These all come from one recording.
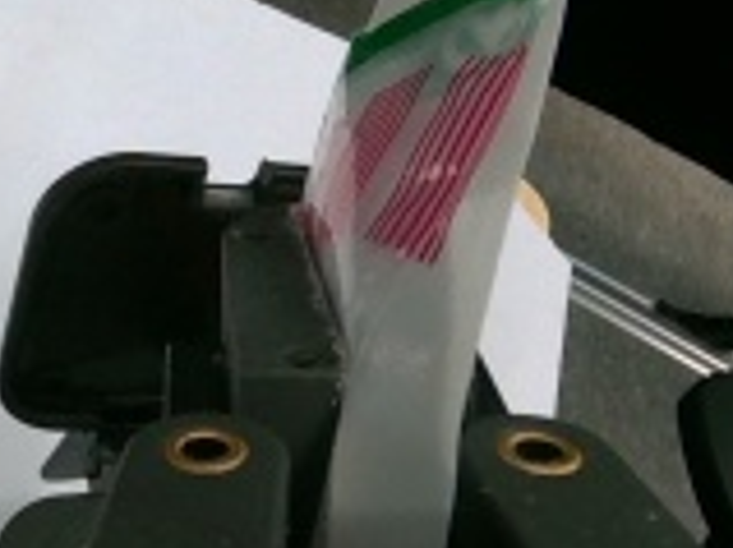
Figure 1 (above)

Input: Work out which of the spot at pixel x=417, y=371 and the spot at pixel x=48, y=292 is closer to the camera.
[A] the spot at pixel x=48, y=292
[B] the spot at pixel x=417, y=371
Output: [B]
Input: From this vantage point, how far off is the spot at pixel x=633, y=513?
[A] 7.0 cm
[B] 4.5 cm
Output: [A]
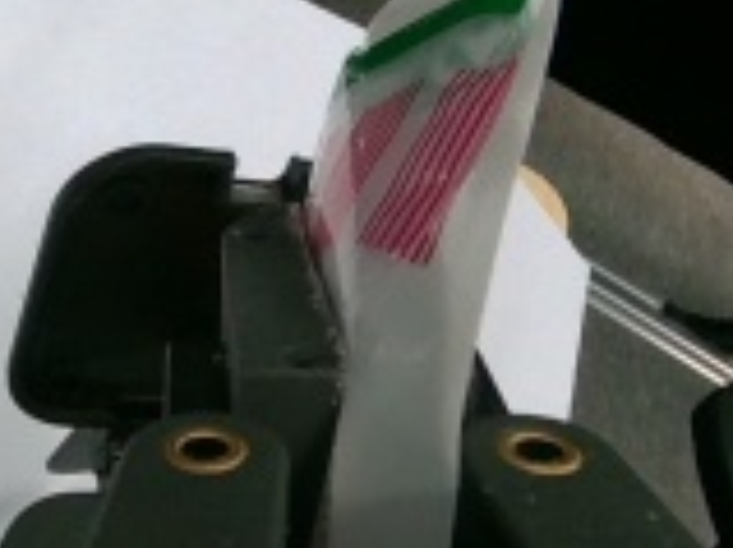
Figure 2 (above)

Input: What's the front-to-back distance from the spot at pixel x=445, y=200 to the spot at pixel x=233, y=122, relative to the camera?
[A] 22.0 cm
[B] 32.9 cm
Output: [B]
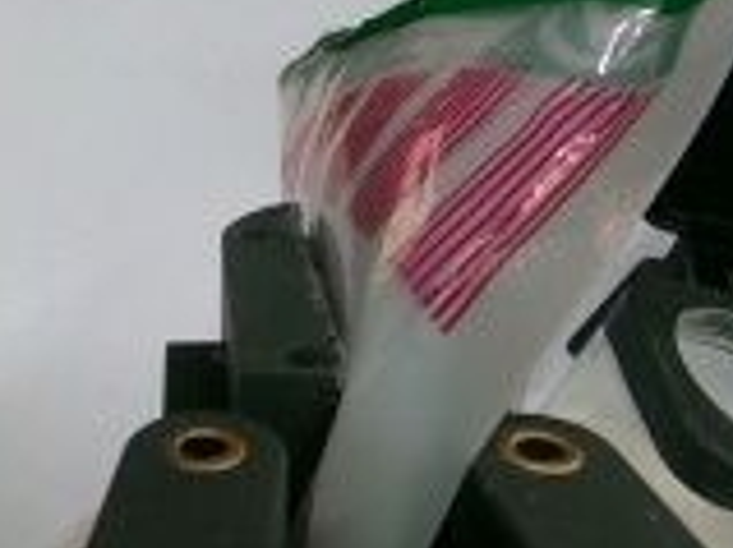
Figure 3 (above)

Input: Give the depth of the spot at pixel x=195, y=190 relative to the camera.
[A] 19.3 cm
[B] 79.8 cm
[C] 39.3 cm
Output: [C]
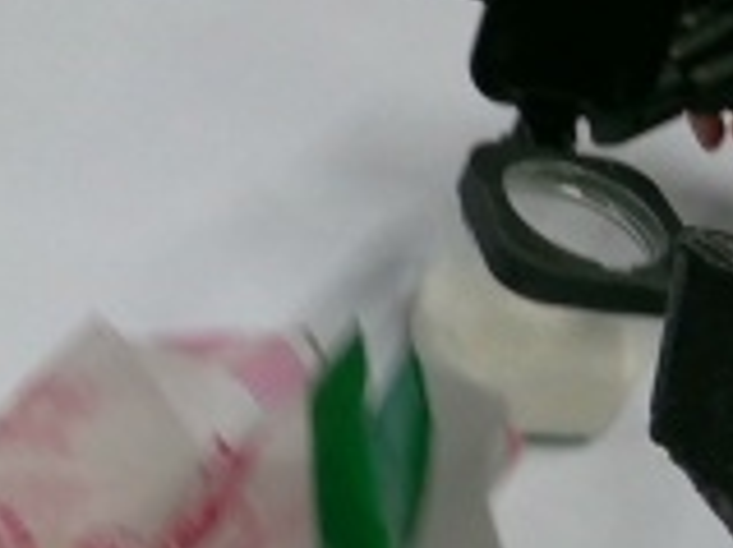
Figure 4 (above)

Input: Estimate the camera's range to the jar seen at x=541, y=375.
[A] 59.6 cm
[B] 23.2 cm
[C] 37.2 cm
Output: [C]
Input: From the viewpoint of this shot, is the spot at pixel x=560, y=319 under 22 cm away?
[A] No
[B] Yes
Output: [A]
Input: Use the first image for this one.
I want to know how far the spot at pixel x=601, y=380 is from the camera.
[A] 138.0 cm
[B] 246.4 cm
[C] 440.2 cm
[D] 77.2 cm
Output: [A]
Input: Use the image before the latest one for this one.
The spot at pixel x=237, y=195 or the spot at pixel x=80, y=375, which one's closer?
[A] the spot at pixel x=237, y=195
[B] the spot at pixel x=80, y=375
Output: [B]
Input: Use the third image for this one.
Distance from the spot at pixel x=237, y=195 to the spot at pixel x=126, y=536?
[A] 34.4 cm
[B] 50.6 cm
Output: [A]
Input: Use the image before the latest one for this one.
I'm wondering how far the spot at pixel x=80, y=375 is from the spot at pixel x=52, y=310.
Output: 2.8 cm.
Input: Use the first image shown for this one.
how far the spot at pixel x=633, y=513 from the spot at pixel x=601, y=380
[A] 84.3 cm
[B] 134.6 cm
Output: [B]
